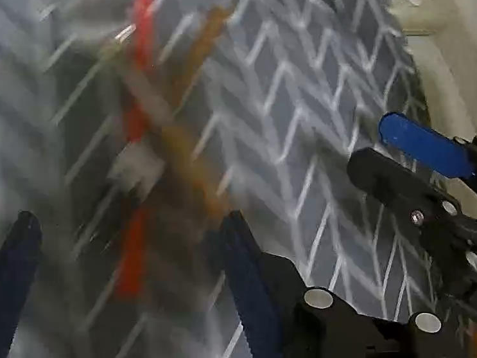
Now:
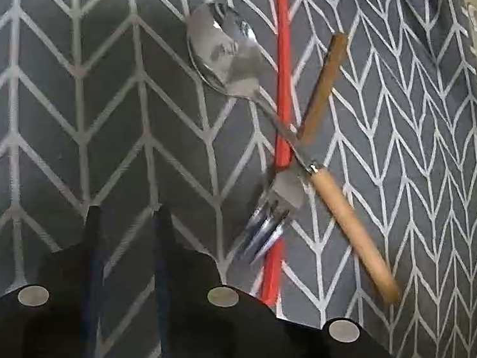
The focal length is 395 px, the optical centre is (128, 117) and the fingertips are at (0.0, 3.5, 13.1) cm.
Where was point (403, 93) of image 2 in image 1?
[309, 67]
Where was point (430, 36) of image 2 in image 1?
[342, 4]
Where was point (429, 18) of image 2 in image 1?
out of view
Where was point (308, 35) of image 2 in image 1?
[179, 14]
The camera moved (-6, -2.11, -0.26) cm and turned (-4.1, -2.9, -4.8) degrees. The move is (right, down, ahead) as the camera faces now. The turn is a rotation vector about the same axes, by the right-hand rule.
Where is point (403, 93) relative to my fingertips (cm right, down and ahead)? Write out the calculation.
In image 1: (309, 67)
Lens distortion: too large to triangulate
Depth by eye ≈ 22.3 cm
Right of the camera ≈ 18.9 cm
Down from the camera ≈ -1.7 cm
Offset = (right, down, depth) - fingertips = (18.9, -1.7, 22.3) - (0.0, 3.5, 13.1) = (18.9, -5.2, 9.2) cm
If I closed now, would that point be between the fingertips? no
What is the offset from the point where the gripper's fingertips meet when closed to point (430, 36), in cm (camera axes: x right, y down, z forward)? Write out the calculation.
In image 1: (342, 4)
Lens distortion: too large to triangulate
Depth by eye ≈ 23.1 cm
Right of the camera ≈ 22.9 cm
Down from the camera ≈ -6.1 cm
Offset = (right, down, depth) - fingertips = (22.9, -6.1, 23.1) - (0.0, 3.5, 13.1) = (22.9, -9.6, 10.0) cm
If I closed now, would that point be between the fingertips? no
